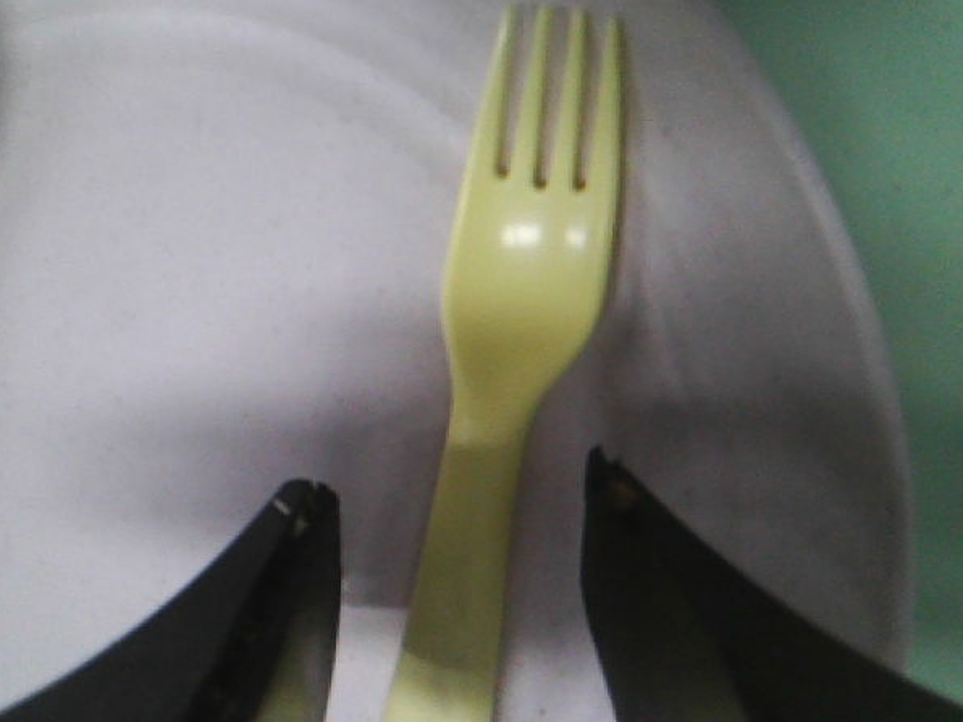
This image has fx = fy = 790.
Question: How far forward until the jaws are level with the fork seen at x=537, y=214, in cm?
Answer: 2.1

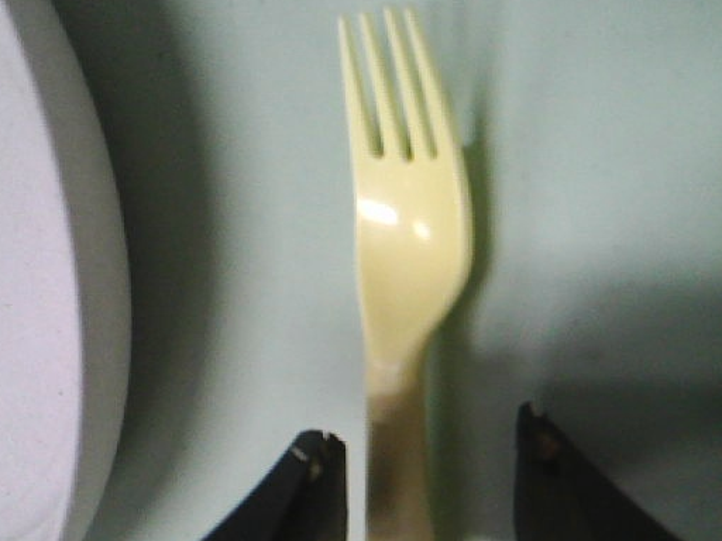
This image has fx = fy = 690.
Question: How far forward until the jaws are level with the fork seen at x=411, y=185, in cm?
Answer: 2.6

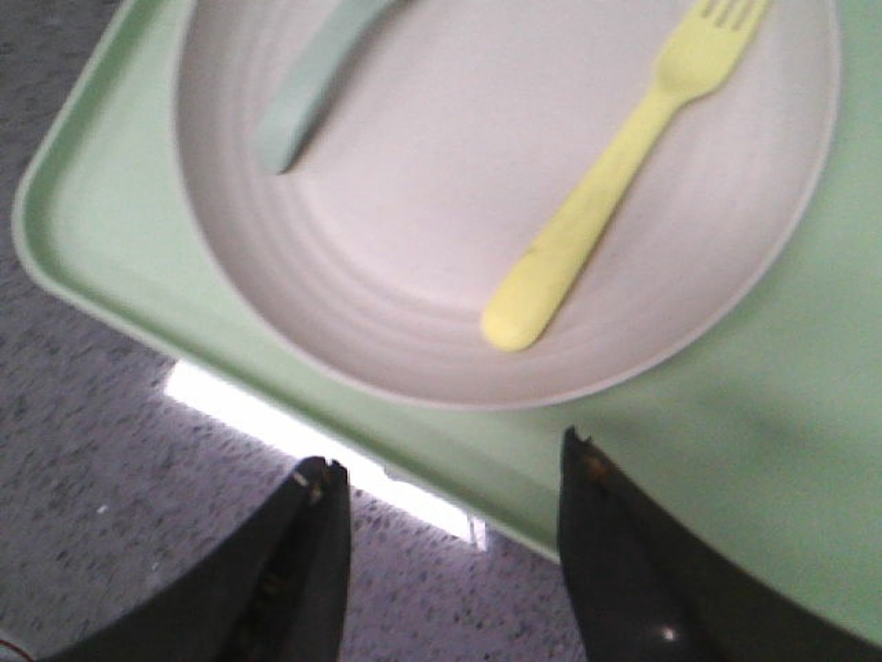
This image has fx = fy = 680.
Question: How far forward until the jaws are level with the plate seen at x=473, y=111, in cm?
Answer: 17.3

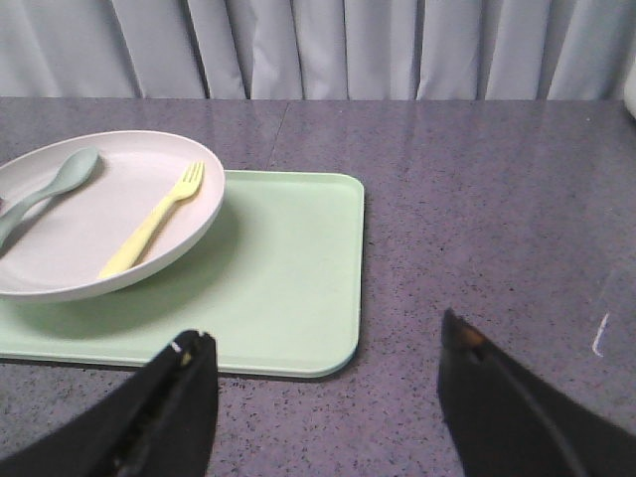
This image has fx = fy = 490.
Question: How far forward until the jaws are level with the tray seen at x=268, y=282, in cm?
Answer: 27.1

